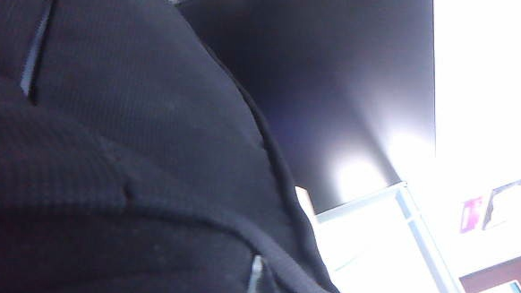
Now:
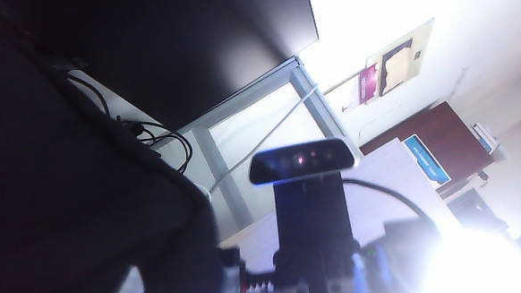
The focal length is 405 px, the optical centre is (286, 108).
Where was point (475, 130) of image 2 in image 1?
out of view
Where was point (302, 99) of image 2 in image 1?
[406, 219]
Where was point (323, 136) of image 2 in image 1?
[424, 264]
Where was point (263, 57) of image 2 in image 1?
[381, 175]
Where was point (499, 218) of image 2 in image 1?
out of view
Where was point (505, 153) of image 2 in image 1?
out of view
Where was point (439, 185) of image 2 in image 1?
out of view
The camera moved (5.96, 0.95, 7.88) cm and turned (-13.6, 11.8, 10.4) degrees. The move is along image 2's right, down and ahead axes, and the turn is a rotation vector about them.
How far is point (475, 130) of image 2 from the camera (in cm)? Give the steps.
Same point in image 1: out of view, so can't triangulate
Estimated depth ≈ 214.0 cm
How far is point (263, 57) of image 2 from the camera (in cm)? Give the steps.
Same point in image 1: (381, 175)
Lens distortion: small
Corrected for the turn = (381, 175) rotated by (13.6, -11.8, -10.4) degrees = (297, 68)
Parallax in x = 297 - 263 = 34 px
Pixels from centre = 297 - 286 = 11 px
Depth = (focal length * move right - pixels from centre * move ahead) / parallax = (405 * 5.96 - 11 * 7.88) / 34 = (2413.8 - 86.68) / 34 = 2327.12 / 34 = 68.4 cm
